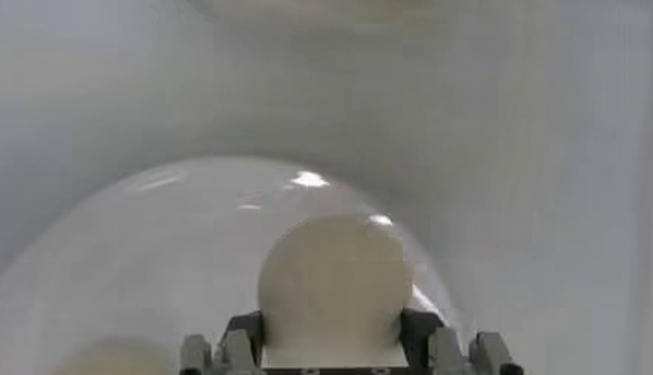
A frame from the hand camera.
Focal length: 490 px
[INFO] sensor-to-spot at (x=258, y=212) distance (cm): 30.9
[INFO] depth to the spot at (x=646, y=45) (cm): 42.1
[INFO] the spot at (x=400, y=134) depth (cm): 35.3
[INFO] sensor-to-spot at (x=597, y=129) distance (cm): 40.2
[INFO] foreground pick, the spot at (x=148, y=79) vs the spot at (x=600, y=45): spot at (x=148, y=79)
